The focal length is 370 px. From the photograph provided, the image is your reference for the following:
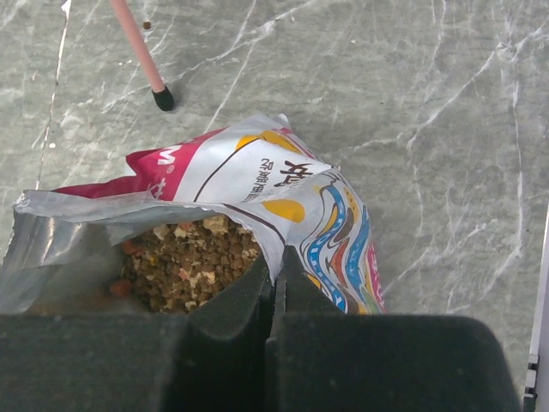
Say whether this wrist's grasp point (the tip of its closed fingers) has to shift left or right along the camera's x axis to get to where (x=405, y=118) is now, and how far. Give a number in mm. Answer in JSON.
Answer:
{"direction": "right", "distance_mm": 154}

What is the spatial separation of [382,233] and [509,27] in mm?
300

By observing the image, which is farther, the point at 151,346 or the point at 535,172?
the point at 535,172

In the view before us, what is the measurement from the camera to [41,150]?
1.425 ft

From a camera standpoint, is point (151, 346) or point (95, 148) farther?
point (95, 148)

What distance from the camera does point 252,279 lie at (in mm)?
102

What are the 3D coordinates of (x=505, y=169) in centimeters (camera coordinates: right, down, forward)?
(27.9, -4.4, 43.3)

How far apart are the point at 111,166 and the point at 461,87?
0.423 meters

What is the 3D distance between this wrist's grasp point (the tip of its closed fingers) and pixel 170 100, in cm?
32.7

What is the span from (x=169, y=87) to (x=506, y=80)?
40.5cm

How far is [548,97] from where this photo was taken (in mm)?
435

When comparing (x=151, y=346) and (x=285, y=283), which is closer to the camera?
(x=151, y=346)

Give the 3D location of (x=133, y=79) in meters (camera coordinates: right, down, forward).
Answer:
(-0.163, -0.146, 0.436)

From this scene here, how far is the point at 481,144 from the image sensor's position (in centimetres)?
43.4

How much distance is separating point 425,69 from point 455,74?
0.036m

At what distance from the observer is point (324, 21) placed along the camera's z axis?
1.436 ft

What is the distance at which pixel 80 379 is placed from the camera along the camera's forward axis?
3.1 cm

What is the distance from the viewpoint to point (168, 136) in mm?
434

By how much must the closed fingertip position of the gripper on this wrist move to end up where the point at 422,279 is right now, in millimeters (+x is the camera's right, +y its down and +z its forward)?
(172, 68, 280)

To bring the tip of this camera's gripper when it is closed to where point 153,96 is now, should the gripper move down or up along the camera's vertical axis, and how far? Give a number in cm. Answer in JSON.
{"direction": "up", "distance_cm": 13.9}

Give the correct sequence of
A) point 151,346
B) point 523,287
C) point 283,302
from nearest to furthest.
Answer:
point 151,346 → point 283,302 → point 523,287

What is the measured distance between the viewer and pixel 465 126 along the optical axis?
1.425 feet

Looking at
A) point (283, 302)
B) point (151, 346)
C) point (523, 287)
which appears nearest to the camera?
point (151, 346)

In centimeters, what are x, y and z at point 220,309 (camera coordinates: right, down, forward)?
(-1.2, 2.3, 8.3)

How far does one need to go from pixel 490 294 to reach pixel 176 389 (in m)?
0.485

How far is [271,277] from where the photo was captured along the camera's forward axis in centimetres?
10.7

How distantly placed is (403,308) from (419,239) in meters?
0.084
